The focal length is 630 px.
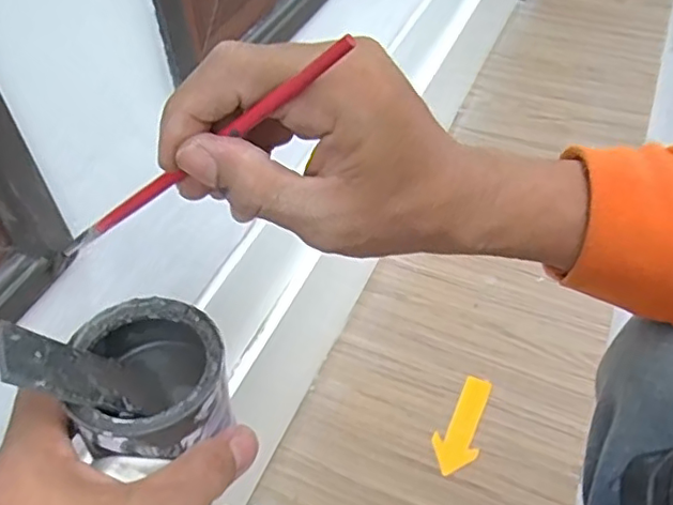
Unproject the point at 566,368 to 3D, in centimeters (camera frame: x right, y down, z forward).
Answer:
(26.7, 13.5, 73.4)

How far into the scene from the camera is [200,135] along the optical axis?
225 mm

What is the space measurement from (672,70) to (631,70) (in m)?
0.07

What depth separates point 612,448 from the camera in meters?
0.31

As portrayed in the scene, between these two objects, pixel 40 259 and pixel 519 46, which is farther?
pixel 519 46

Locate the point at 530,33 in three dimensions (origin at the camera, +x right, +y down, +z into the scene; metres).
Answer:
(0.377, -0.426, 1.230)

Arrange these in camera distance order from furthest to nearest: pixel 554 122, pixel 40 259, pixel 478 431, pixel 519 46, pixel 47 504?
pixel 519 46 → pixel 554 122 → pixel 478 431 → pixel 40 259 → pixel 47 504

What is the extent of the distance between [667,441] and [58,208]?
11.90 inches

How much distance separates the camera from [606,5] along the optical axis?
127.8 cm

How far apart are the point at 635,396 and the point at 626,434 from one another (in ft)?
0.06

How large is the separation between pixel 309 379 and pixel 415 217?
0.54 metres

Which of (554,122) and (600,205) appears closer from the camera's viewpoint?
(600,205)

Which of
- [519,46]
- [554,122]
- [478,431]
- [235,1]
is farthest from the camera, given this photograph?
[519,46]

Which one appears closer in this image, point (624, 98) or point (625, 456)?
point (625, 456)

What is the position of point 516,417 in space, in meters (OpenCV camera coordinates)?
(0.197, 0.181, 0.693)

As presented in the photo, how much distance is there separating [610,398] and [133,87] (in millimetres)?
292

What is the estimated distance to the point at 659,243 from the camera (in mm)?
265

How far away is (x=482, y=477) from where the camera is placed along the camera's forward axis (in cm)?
64.9

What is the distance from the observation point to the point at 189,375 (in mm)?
300

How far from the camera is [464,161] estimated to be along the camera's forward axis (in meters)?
0.26

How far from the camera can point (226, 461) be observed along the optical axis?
0.26 m

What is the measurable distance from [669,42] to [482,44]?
341mm

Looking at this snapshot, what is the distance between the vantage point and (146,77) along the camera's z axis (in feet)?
1.10
